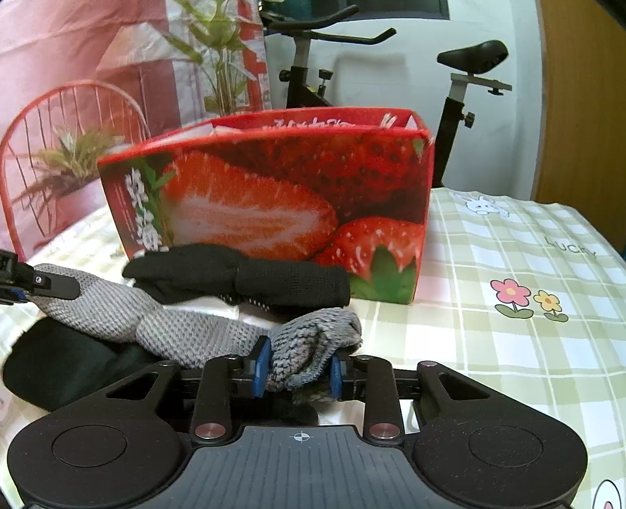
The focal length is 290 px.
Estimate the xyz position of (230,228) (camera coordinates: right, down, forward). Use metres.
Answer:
(-0.064, -0.021, 0.227)

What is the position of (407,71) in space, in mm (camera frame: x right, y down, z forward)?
(405, -774, 1029)

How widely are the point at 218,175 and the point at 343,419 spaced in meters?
0.179

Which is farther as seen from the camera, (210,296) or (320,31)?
(320,31)

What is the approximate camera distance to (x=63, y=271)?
0.579 feet

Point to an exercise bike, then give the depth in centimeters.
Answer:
[459,77], 72.7 centimeters

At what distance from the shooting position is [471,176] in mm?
1116

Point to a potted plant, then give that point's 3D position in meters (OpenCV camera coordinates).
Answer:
[74,168], at (-0.526, -0.205, 0.481)

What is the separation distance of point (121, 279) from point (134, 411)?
0.923ft

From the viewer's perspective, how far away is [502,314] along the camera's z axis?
197 mm

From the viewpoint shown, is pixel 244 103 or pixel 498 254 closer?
pixel 498 254

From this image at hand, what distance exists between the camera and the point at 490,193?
3.618ft

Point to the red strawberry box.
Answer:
[280, 188]

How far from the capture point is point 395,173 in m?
0.169

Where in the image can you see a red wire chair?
[46,136]

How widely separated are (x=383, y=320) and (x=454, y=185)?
46.39 inches

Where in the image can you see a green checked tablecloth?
(510, 275)

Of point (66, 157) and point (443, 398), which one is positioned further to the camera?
point (66, 157)

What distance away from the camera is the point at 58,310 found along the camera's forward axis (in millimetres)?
157

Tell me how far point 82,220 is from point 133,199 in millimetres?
369

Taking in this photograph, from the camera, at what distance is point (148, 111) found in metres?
0.613

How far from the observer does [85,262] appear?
1.048 ft

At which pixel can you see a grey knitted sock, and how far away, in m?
(185,335), 0.141 m
